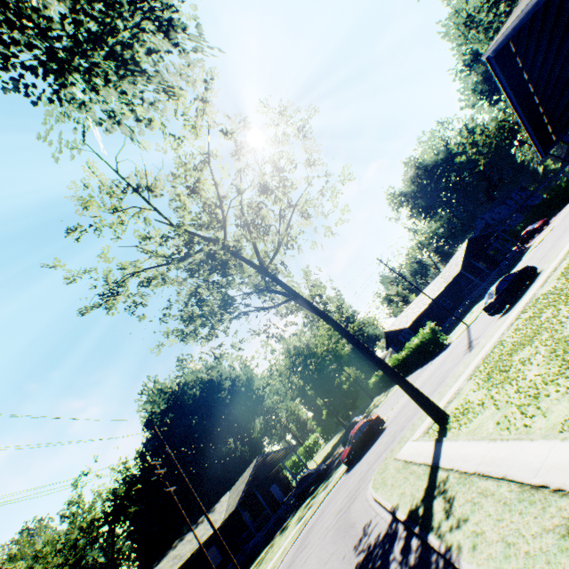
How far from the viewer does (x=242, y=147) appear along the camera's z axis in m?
14.1

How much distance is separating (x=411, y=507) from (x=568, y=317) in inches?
354

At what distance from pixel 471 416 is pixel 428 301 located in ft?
119

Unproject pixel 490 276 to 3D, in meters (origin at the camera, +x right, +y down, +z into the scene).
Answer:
(29.10, -1.19, 40.22)

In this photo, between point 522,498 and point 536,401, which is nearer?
point 522,498

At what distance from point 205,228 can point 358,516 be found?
49.7ft

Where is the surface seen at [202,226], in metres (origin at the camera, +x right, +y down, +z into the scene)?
(-4.12, -2.92, 14.26)

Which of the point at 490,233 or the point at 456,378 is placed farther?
the point at 490,233

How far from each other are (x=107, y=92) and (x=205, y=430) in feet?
189

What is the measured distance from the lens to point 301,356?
148 feet

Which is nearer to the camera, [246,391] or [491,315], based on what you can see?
[491,315]

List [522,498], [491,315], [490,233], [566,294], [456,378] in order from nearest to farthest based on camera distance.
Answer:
[522,498], [566,294], [456,378], [491,315], [490,233]

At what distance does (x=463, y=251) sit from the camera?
4222 cm

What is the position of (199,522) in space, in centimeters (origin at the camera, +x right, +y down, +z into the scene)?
(-1055, 2955, 3534)

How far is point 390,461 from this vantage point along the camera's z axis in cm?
1481

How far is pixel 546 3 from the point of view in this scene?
554cm

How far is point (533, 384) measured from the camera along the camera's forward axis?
8.88 meters

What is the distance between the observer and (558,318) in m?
11.3

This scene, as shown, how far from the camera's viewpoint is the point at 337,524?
14.5 m

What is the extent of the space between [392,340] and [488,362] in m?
36.0

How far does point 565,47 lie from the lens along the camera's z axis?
246 inches

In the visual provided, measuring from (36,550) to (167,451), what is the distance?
103 ft

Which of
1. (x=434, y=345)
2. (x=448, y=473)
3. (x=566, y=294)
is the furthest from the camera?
(x=434, y=345)
